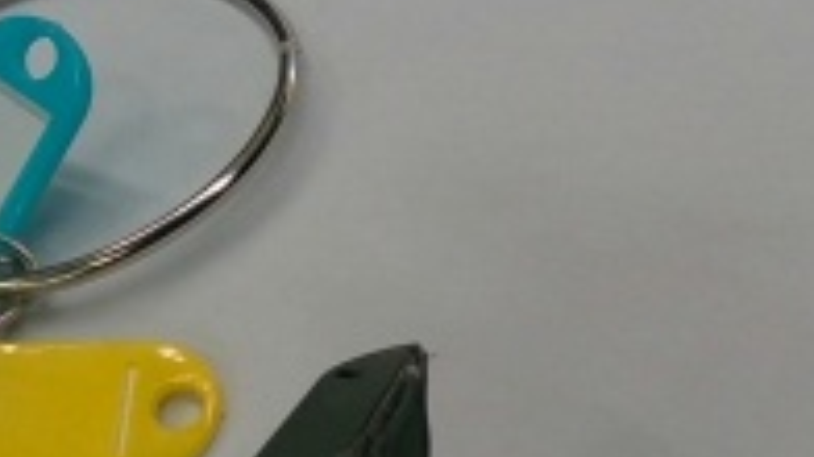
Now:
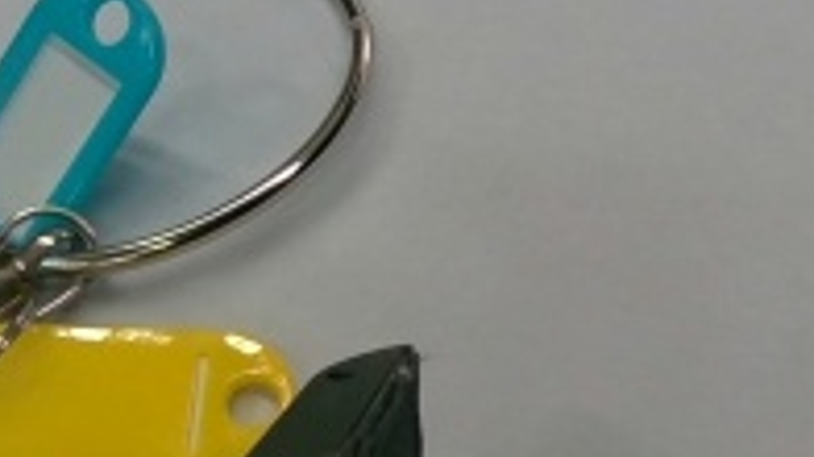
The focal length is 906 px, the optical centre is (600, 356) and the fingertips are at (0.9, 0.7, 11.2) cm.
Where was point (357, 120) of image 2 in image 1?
[284, 137]
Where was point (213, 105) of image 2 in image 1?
[152, 133]
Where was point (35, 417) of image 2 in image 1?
out of view
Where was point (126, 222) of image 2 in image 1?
[66, 245]
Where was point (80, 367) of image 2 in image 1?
[13, 380]
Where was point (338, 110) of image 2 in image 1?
[264, 127]
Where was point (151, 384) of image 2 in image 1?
[81, 394]
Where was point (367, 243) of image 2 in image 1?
[294, 253]
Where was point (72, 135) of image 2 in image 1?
[9, 165]
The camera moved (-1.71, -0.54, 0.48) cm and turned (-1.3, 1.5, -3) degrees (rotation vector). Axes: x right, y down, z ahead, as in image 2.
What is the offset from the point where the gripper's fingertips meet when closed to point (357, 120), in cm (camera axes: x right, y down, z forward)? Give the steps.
Match in image 1: (284, 137)
Lens distortion: small
With the camera's turn undone = (284, 137) rotated by (1.3, -1.5, 3) degrees = (268, 96)
Shift in x = 268 - 357 = -89 px
Pixels from centre = 268 - 600 = -332 px
Depth = (focal length * move right - pixels from centre * move ahead) / shift = (906 * (-1.71) - (-332) * 0.48) / (-89) = (-1549.26 - (-159.36)) / (-89) = -1389.9 / (-89) = 15.6 cm
Right of the camera = (x - centre x) * depth / focal length = (357 - 600) * 15.6 / 906 = -4.2 cm
Down from the camera = (y - centre y) * depth / focal length = (120 - 356) * 15.6 / 906 = -4.1 cm
Offset = (right, down, depth) - fingertips = (-4.2, -4.1, 15.6) - (0.9, 0.7, 11.2) = (-5.1, -4.8, 4.4) cm
Between the fingers? no
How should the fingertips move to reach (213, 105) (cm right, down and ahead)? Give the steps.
Match in image 1: (152, 133)
Lens distortion: small
With the camera's turn undone = (152, 133) rotated by (1.3, -1.5, 3) degrees = (132, 84)
Shift in x = 132 - 213 = -81 px
Pixels from centre = 132 - 600 = -468 px
Depth = (focal length * move right - pixels from centre * move ahead) / shift = (906 * (-1.71) - (-468) * 0.48) / (-81) = (-1549.26 - (-224.64)) / (-81) = -1324.62 / (-81) = 16.4 cm
Right of the camera = (x - centre x) * depth / focal length = (213 - 600) * 16.4 / 906 = -7.0 cm
Down from the camera = (y - centre y) * depth / focal length = (105 - 356) * 16.4 / 906 = -4.5 cm
Offset = (right, down, depth) - fingertips = (-7.0, -4.5, 16.4) - (0.9, 0.7, 11.2) = (-7.9, -5.2, 5.2) cm
Between the fingers? no
